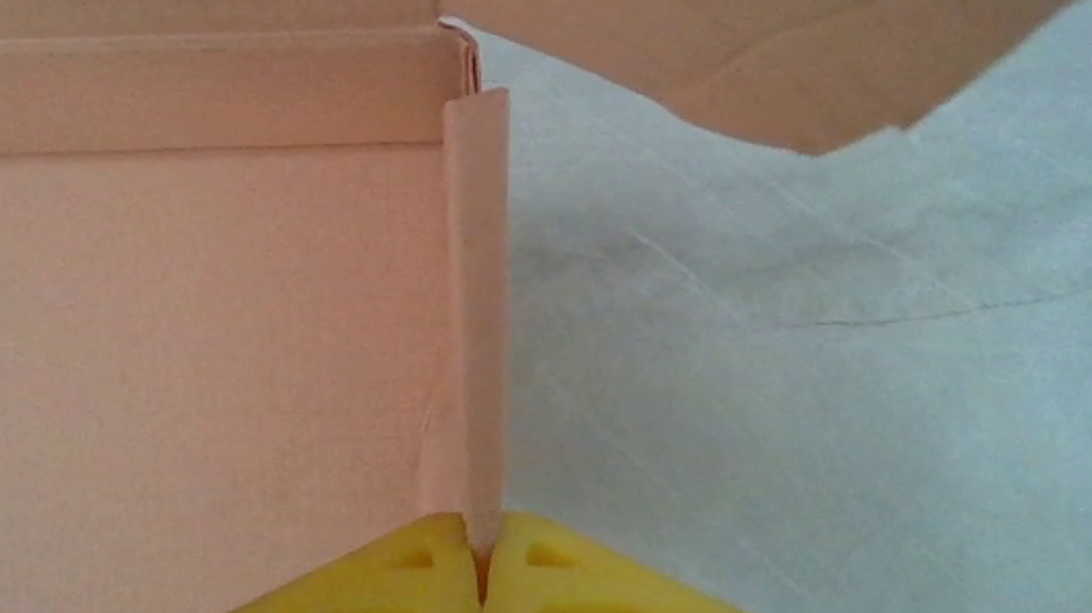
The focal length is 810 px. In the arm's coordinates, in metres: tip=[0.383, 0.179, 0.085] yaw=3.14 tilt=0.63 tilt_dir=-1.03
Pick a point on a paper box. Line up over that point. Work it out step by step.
Paper box: pixel (157, 356)
Going straight down, the gripper lands at: (610, 457)
Error right in the image: about -0.057 m
Error up in the image: about 0.023 m
Image right, in the arm's axes = (cos(yaw), sin(yaw)) = (cos(3.14), sin(3.14)) = (-1.000, 0.002)
Image up, in the arm's axes = (-sin(yaw), cos(yaw)) = (-0.002, -1.000)
Move = error right * image right + error up * image up = -0.057 * (-1.000, 0.002) + 0.023 * (-0.002, -1.000) = (0.057, -0.023) m
Target = tip + move = (0.383, 0.179) + (0.057, -0.023) = (0.440, 0.156) m
Distance to move = sqrt(0.057^2 + (-0.023)^2) = 0.061 m
Lined up to begin with (within 0.02 m)? 0.061 >= 0.02, so no
